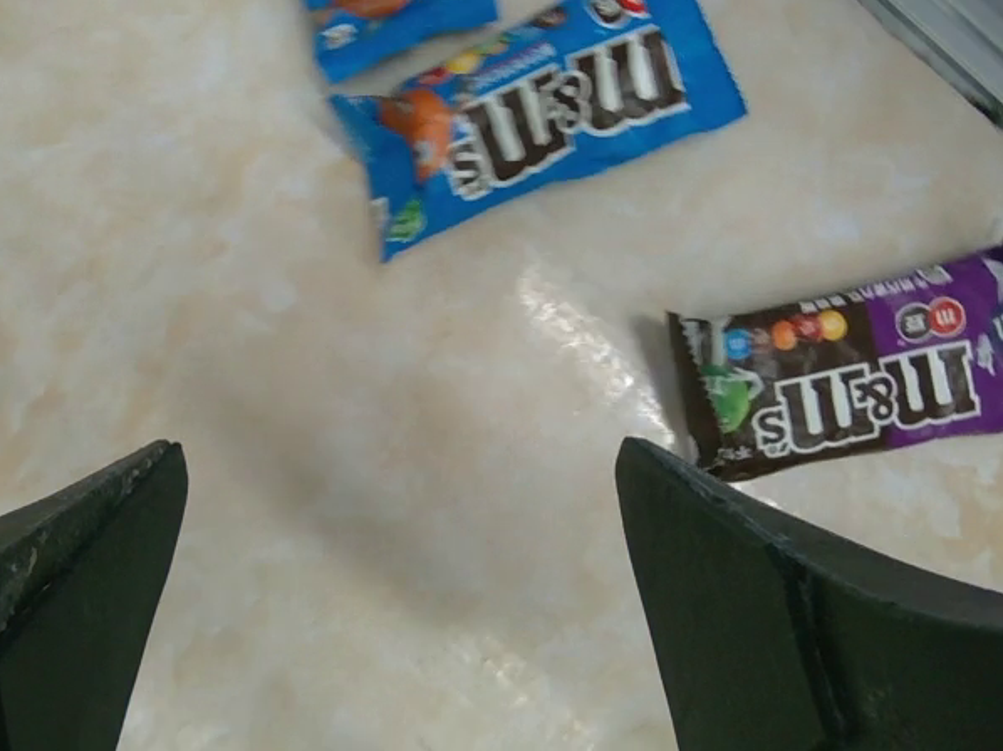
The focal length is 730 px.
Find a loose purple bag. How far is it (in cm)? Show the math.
Pixel: (874, 366)
Endpoints: (849, 290), (884, 449)
Span in pixels = sqrt((884 - 849)**2 + (449 - 290)**2) = 163 px
Physical span ~ 5.0 cm
Distance = focal length * physical span / span in pixels = 730 * 5.0 / 163 = 22.4 cm
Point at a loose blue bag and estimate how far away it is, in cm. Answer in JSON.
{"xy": [539, 106], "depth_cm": 21.9}
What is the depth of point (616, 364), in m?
0.242
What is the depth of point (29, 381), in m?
0.251
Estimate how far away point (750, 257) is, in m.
0.240
